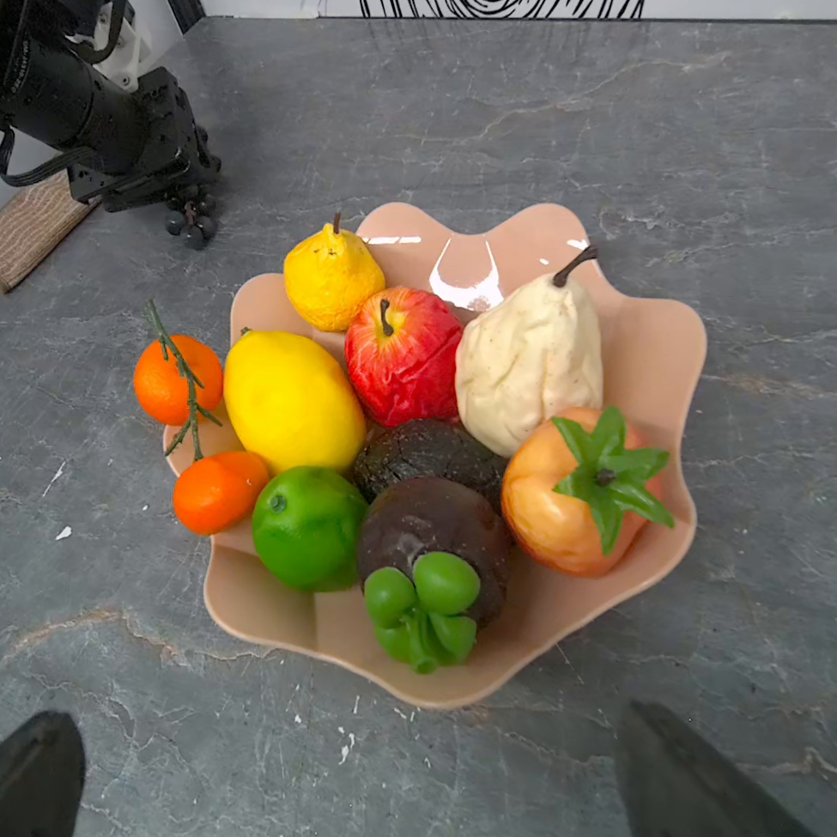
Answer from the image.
To approach the green calyx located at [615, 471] from its side facing toward the gripper, should you come in from the right or left, in the camera's view?
Answer: left
Suppose the green calyx stays put and the gripper edges right from the camera's view. Does the gap between them shrink?
Answer: yes
Sliding a ruler held flat across the picture from its bottom edge upward, which of the small yellow fruit located at [334, 275] or the avocado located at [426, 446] does the ruler reach first?
Answer: the avocado
If depth is the z coordinate along the optical axis, pointing away from the lens, is the depth of the small yellow fruit located at [334, 275] higher than that of the green calyx?
Answer: yes
